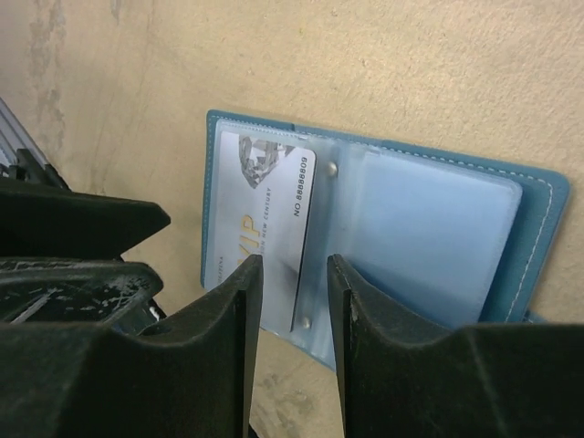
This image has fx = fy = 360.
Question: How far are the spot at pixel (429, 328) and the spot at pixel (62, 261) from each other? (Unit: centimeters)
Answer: ~11.9 cm

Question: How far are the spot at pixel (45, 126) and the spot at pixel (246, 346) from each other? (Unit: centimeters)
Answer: ~41.1 cm

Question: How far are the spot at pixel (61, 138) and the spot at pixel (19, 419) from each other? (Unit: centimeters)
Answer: ~40.4 cm

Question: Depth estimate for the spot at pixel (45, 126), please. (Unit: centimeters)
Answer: ~38.3 cm

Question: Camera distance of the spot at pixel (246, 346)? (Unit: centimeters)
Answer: ~9.6 cm

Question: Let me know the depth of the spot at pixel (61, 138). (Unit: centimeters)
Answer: ~35.6 cm

